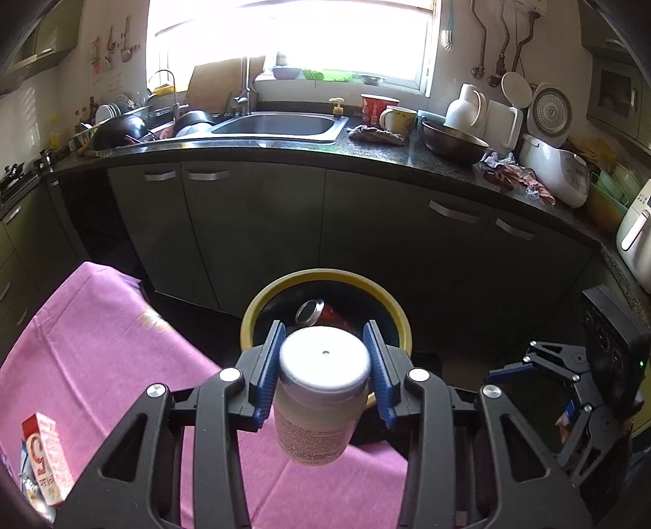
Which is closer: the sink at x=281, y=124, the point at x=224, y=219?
The point at x=224, y=219, it seems.
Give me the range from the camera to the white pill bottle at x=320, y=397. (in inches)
3.3 inches.
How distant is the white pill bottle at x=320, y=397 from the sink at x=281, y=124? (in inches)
approx 36.9 inches
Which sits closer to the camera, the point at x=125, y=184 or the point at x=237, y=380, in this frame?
Looks like the point at x=237, y=380.
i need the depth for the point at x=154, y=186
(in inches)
The camera is 24.1 inches from the point at x=154, y=186.
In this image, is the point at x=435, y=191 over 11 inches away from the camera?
yes
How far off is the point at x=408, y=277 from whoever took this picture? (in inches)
Approximately 26.2 inches.
